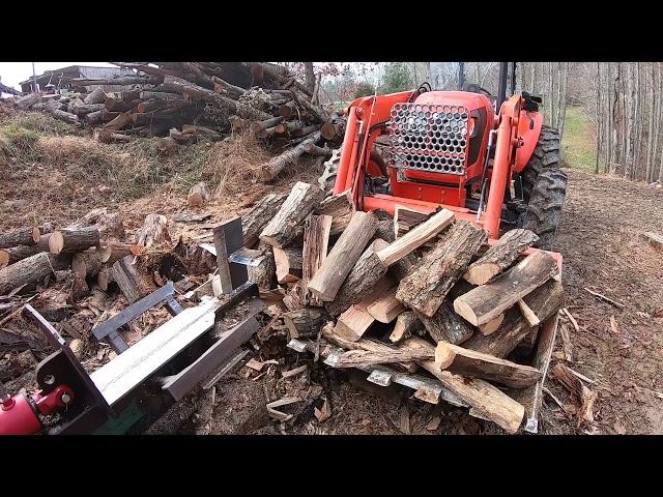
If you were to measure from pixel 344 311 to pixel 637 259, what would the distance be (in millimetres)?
4005

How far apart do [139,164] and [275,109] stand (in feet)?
9.90

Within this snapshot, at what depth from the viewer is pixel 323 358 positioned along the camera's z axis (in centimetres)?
342

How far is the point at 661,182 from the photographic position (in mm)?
8742

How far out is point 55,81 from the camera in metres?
16.9

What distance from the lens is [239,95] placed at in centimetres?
998

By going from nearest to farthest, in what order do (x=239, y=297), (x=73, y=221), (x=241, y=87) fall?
(x=239, y=297) < (x=73, y=221) < (x=241, y=87)

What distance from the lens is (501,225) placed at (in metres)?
4.99

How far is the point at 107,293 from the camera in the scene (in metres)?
4.96

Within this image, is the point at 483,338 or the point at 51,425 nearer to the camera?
the point at 51,425

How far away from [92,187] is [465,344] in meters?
7.57

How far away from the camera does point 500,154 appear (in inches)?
155

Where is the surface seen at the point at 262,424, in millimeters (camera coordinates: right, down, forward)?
(-486, 1239, 3307)

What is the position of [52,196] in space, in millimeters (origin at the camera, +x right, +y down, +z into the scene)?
(-4695, -880, 7879)

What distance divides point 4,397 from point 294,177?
7.30m

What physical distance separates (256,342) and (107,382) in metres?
1.38

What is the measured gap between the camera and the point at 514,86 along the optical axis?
5160mm

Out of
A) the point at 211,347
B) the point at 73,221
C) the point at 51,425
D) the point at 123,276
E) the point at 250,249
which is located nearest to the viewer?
the point at 51,425

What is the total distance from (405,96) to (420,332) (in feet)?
10.2

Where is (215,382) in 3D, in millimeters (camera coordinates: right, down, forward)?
(-827, 960, 3354)

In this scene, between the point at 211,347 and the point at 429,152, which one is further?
the point at 429,152

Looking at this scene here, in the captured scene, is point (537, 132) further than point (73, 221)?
No

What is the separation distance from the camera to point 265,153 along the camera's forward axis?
9500 millimetres
